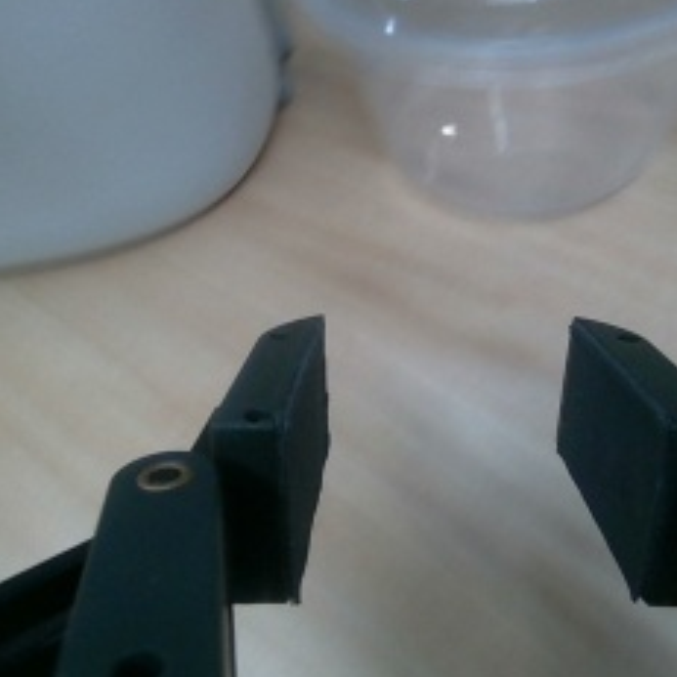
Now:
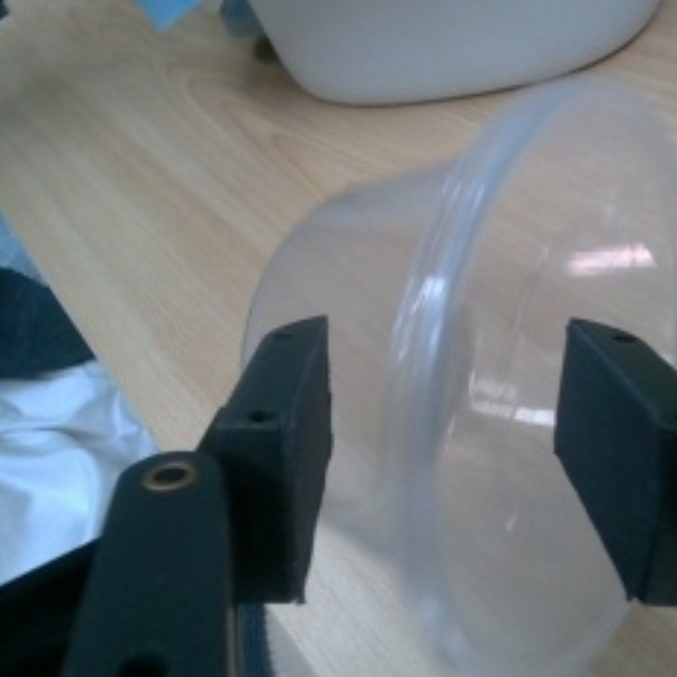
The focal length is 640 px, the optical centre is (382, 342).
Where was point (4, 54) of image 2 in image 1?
out of view
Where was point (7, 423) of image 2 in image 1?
out of view
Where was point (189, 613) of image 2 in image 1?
on the gripper
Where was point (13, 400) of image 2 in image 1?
out of view
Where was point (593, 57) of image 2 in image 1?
[180, 218]
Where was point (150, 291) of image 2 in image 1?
out of view
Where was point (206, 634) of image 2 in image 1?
on the gripper
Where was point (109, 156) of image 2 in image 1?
out of view
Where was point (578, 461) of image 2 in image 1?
on the gripper
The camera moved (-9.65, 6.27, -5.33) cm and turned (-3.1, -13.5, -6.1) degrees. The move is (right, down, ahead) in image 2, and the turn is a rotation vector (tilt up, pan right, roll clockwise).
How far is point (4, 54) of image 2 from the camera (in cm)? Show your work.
In image 1: out of view, so can't triangulate
Depth by eye ~ 45.3 cm
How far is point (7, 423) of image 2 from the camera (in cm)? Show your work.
In image 1: out of view, so can't triangulate
Depth by eye ~ 30.9 cm
